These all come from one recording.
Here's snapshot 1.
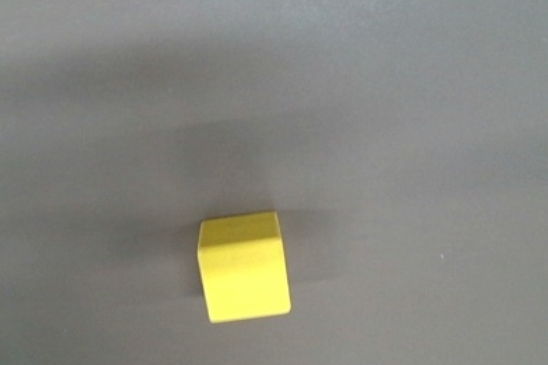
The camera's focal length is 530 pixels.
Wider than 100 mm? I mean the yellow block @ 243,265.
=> No.
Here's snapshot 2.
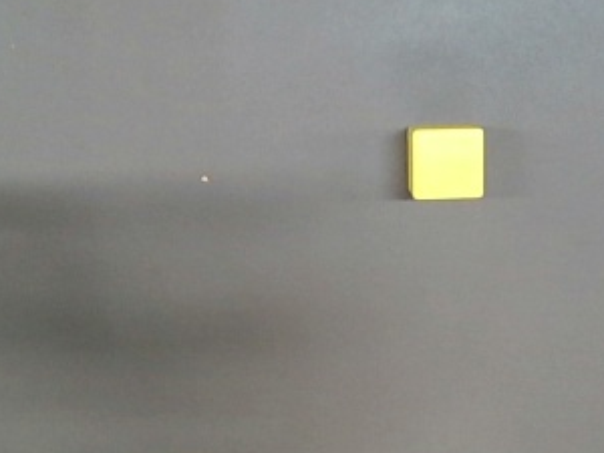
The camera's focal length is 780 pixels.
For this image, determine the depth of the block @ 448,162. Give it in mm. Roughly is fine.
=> 548 mm.
